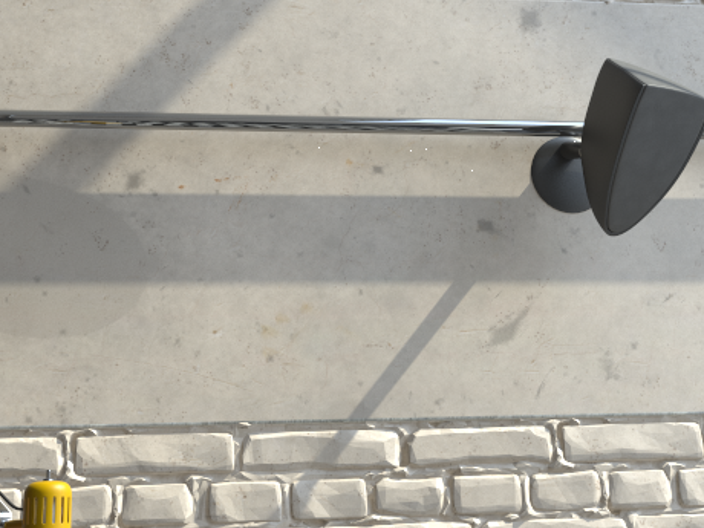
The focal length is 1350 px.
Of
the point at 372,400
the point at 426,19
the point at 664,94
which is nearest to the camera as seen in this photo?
the point at 664,94

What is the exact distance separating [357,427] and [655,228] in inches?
26.0

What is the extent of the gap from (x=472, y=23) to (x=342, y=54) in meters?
0.26

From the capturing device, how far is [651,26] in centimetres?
257

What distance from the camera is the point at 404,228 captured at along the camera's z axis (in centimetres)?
240

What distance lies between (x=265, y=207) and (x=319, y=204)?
0.31 feet

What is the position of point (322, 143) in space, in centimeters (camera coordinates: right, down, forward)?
(-5, -22, 241)

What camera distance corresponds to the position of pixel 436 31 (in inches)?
98.1

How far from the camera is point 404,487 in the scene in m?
2.31

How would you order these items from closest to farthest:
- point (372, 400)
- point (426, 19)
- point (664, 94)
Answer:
point (664, 94), point (372, 400), point (426, 19)

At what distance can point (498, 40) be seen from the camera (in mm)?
2510

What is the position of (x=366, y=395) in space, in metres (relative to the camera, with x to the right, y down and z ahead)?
(0.02, 0.22, 2.33)

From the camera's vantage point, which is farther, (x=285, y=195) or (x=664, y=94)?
(x=285, y=195)

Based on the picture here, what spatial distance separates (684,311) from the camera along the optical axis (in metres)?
2.46

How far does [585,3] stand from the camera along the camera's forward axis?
2559mm

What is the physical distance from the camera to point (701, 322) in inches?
97.0

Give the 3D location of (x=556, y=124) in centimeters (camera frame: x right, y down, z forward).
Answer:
(37, -25, 244)

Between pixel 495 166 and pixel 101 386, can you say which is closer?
pixel 101 386

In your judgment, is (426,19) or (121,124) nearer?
(121,124)

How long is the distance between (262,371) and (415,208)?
395mm

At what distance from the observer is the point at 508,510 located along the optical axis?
2.33 m

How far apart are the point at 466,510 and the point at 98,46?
1.01 meters

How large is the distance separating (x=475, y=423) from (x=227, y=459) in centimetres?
43
